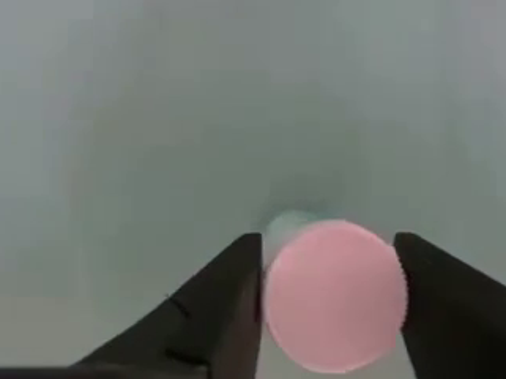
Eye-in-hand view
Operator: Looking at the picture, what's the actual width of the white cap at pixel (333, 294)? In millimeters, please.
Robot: Looks like 25 mm.
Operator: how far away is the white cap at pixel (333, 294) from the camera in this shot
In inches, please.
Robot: It's 3.4 in away.
